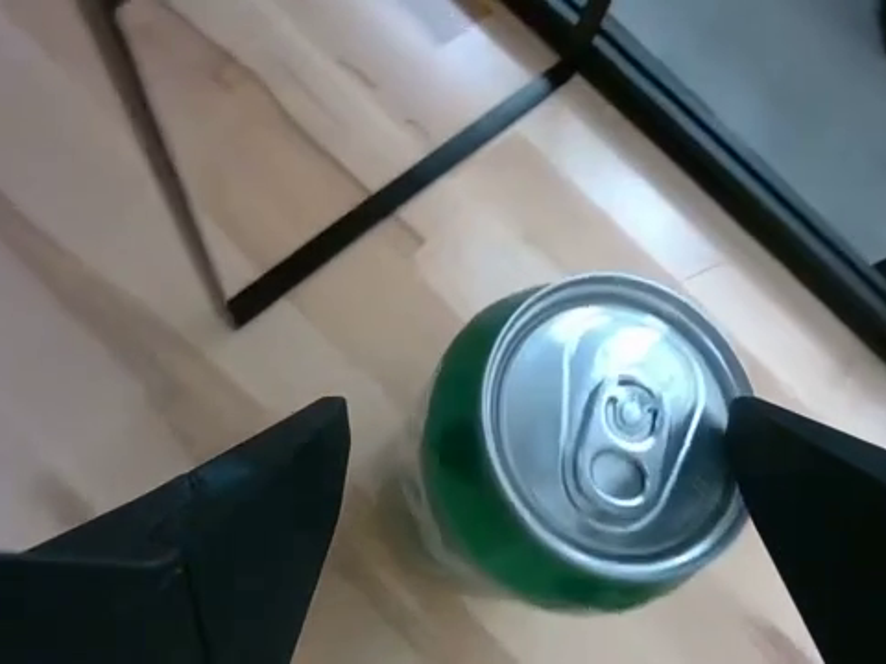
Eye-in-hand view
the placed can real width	53 millimeters
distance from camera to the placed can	95 millimeters
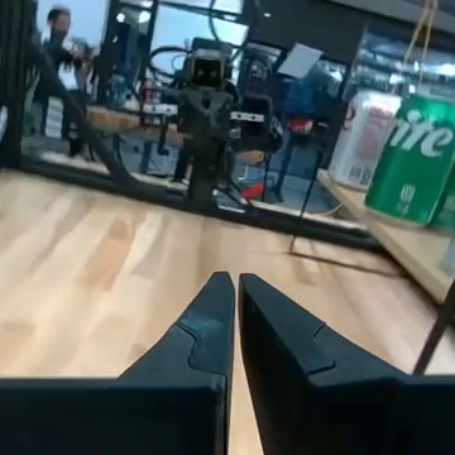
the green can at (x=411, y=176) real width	61 millimeters
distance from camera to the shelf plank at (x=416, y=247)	344 millimeters
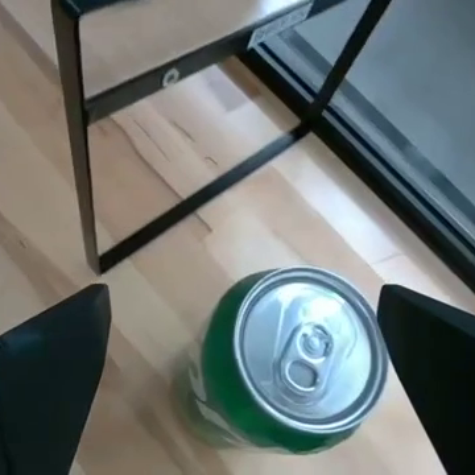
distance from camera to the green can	131 millimeters
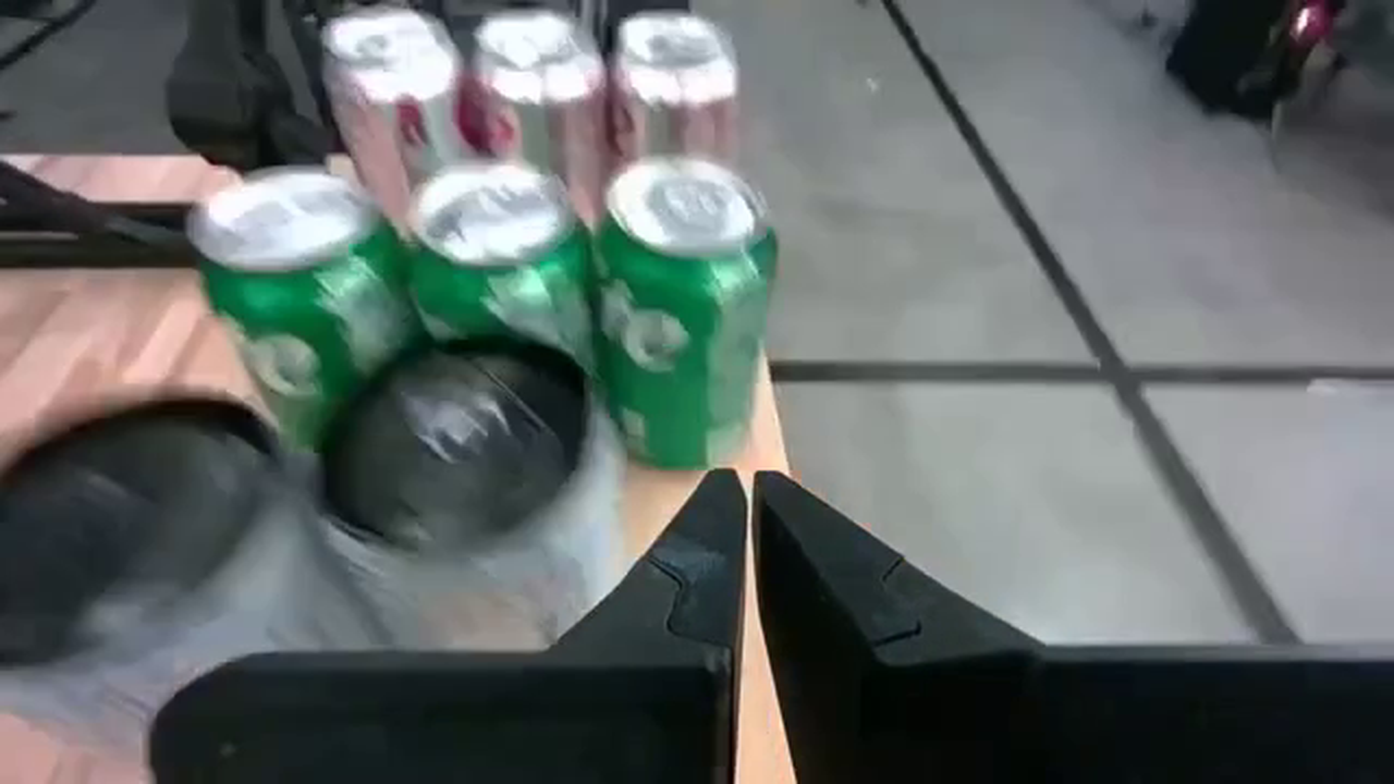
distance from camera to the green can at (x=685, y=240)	231 millimeters
